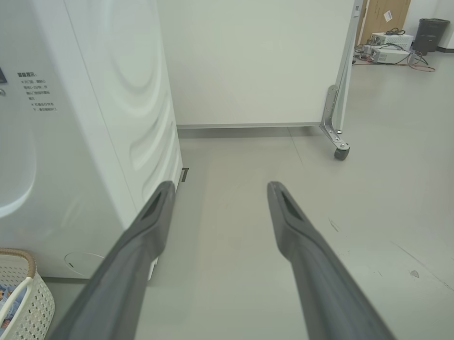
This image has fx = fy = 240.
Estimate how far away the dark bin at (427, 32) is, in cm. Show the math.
Physical size ~ 21.9 cm
Edges: (418, 28), (440, 39)
Size in the image = sqrt((440 - 418)**2 + (39 - 28)**2) = 25 px
Depth = focal length * physical size / size in the image = 240 * 21.9 / 25 = 210.2 cm
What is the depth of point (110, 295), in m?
0.061
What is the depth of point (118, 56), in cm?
37.7
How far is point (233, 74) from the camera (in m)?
0.840
